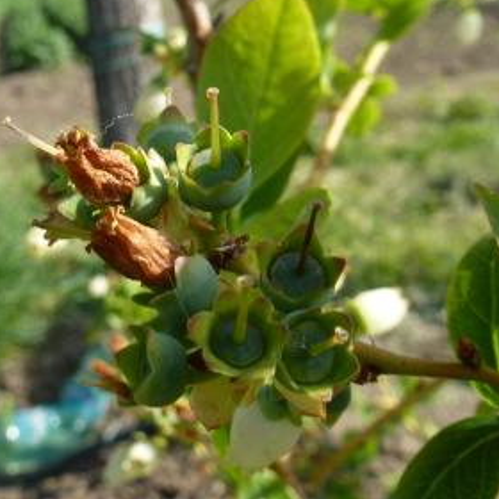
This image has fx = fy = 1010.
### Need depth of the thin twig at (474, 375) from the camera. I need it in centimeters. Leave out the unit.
13.5

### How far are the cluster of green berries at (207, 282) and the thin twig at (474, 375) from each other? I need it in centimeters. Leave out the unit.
3.9

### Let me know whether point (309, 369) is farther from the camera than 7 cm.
yes

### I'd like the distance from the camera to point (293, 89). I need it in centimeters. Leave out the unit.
14.3

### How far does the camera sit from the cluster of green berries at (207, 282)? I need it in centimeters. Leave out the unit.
12.6

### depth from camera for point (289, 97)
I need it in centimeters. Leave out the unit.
14.4

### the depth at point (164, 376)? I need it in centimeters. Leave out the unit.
12.6

